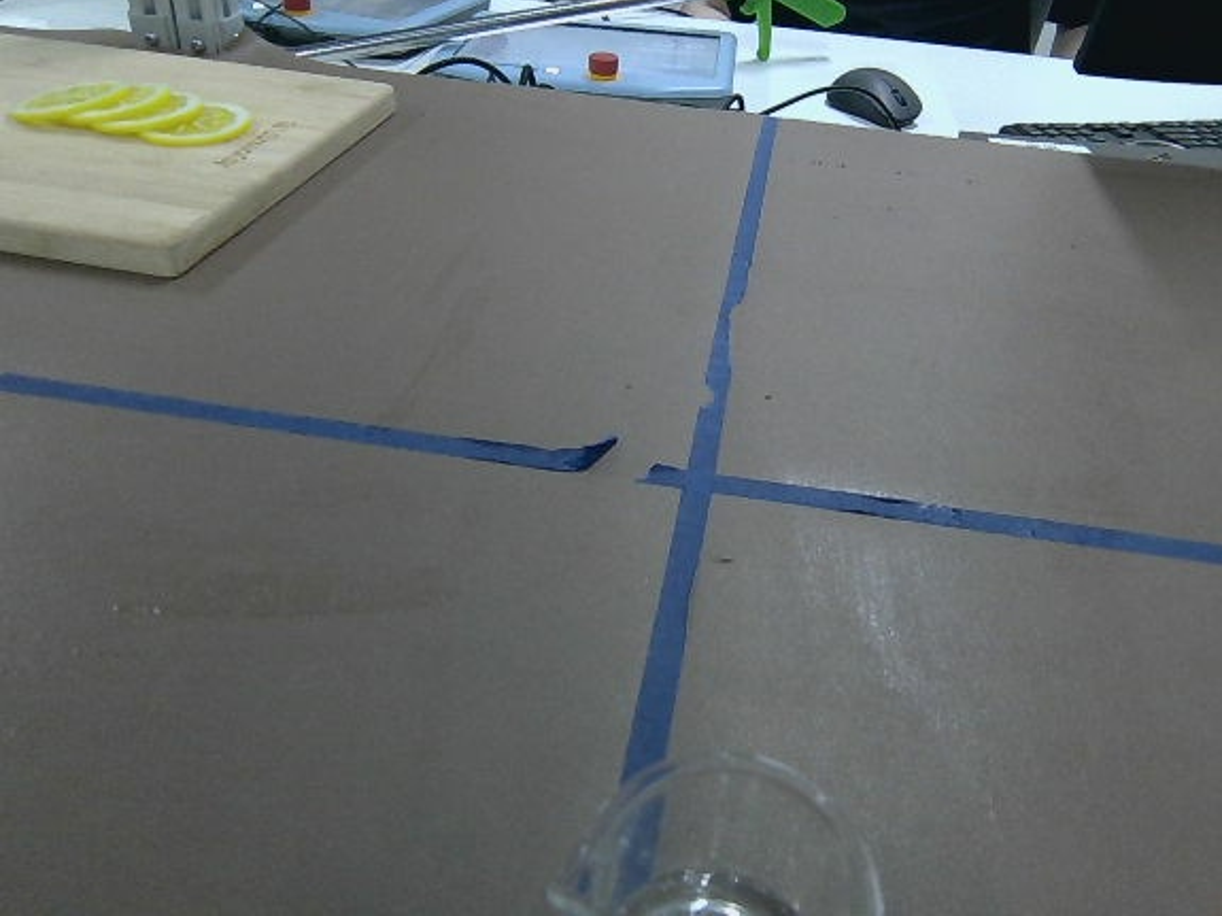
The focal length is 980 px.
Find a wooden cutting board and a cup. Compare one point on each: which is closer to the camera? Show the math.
Wooden cutting board: at (88, 198), depth ≈ 44.4 cm
Cup: at (715, 836), depth ≈ 23.1 cm
Compare the depths: 23.1 < 44.4
Closer to the camera: cup
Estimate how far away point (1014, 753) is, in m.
0.258
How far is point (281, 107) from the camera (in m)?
0.560
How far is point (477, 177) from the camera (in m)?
0.544
